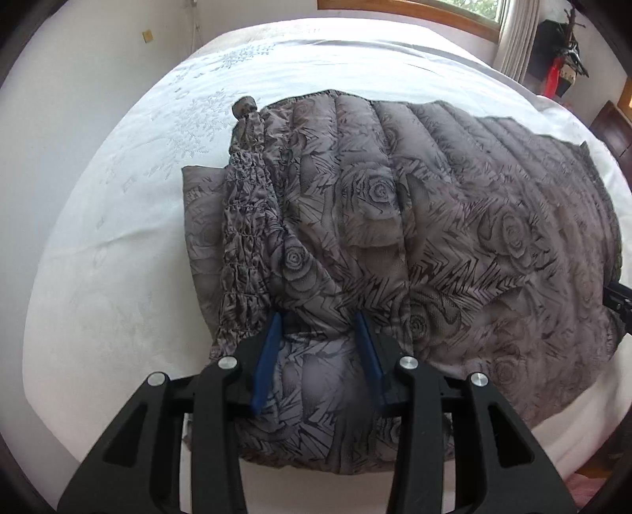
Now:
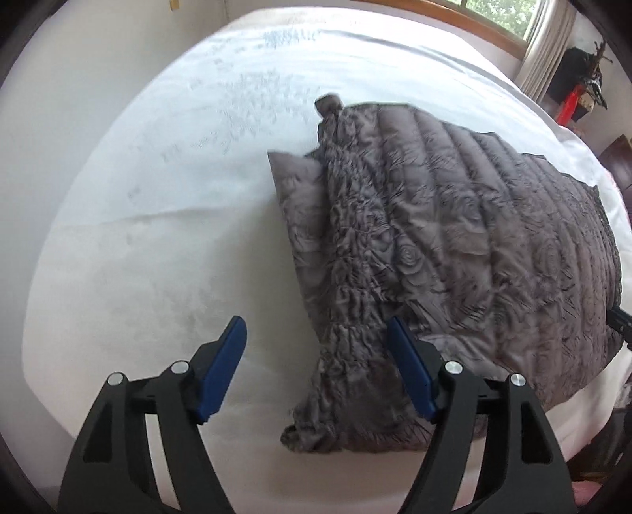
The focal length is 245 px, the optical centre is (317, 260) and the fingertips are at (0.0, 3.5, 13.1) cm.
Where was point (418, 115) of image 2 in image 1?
[339, 98]
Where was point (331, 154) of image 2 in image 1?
[232, 158]
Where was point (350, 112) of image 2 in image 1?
[265, 111]
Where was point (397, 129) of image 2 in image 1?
[307, 119]
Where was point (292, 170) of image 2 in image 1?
[195, 182]
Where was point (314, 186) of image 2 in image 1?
[215, 194]
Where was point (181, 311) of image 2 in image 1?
[127, 324]
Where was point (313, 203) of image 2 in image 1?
[211, 210]
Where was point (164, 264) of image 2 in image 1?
[117, 282]
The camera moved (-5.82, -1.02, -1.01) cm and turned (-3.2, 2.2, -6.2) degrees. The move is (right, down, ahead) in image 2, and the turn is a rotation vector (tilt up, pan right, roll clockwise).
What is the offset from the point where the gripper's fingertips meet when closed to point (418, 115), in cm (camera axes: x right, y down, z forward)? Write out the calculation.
Same point in image 1: (339, 98)
Lens distortion: too large to triangulate
Depth ≈ 16.3 cm
Right of the camera ≈ 8.3 cm
Down from the camera ≈ -11.9 cm
From the fingertips = (right, down, depth) - fingertips = (8.3, -11.9, 16.3) - (0.0, 3.5, 13.1) = (8.3, -15.4, 3.2) cm
Between the fingers? no
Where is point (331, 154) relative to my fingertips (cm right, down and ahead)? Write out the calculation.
Same point in image 1: (232, 158)
Lens distortion: too large to triangulate
Depth ≈ 14.1 cm
Right of the camera ≈ 0.9 cm
Down from the camera ≈ -6.5 cm
From the fingertips = (right, down, depth) - fingertips = (0.9, -6.5, 14.1) - (0.0, 3.5, 13.1) = (0.9, -10.0, 1.0) cm
Between the fingers? no
